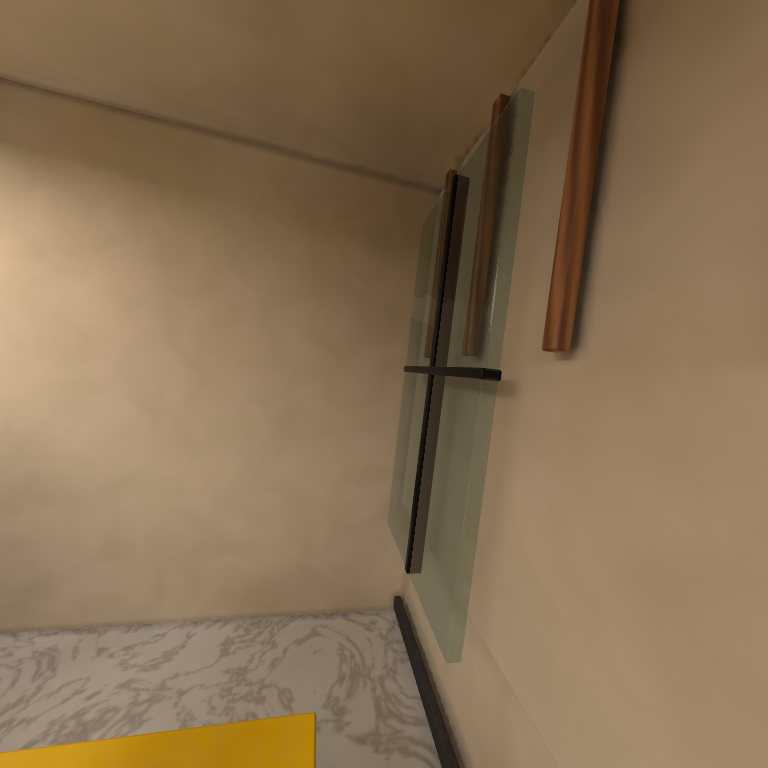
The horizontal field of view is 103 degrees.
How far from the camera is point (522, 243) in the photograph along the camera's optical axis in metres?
1.11

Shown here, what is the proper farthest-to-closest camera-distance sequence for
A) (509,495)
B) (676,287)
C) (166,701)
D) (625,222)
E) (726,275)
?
(166,701)
(509,495)
(625,222)
(676,287)
(726,275)

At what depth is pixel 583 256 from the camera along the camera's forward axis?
839 millimetres

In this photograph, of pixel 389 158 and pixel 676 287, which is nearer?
pixel 676 287

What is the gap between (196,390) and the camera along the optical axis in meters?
1.96

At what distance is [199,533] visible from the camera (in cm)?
201.8

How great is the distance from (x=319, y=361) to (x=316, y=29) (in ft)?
5.16

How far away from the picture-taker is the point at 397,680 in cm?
181.0

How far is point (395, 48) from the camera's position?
1271 millimetres

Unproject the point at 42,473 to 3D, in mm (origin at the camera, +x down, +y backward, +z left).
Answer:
(539, -1811, 2058)

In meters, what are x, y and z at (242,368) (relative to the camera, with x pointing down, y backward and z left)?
(-0.103, -2.005, 0.944)

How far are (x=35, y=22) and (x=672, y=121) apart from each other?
250.1cm

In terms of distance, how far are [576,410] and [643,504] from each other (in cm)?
25.8

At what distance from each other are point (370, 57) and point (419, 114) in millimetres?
358

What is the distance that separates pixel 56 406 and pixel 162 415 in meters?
0.56

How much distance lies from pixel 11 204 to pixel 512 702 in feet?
11.31

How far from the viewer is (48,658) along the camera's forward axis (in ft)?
5.61

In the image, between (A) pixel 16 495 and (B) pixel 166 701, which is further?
(A) pixel 16 495

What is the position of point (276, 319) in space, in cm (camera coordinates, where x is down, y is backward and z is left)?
(-43.5, -202.9, 72.6)

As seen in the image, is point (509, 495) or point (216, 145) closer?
point (509, 495)

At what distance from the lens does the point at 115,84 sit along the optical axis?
1610mm

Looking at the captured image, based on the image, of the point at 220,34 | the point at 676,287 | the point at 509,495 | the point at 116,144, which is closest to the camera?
the point at 676,287

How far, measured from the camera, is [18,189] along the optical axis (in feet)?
5.57
